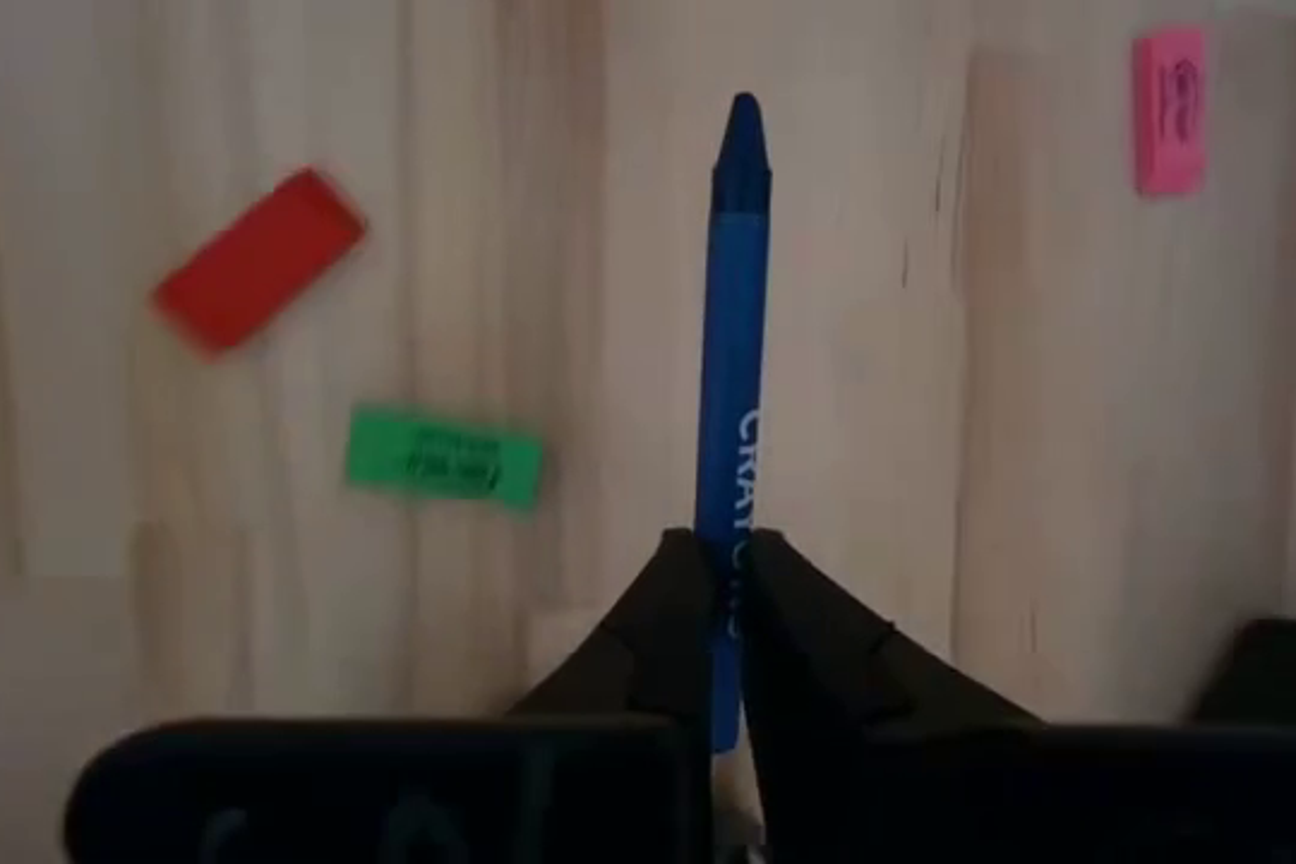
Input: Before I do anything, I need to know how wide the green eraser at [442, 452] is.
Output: 0.8 inches
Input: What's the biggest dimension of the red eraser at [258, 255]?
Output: 2.0 inches
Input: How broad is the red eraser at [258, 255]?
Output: 0.9 inches
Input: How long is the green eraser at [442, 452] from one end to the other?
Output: 1.9 inches
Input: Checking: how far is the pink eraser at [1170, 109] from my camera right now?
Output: 9.8 inches
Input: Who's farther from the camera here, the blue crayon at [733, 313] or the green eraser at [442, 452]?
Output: the green eraser
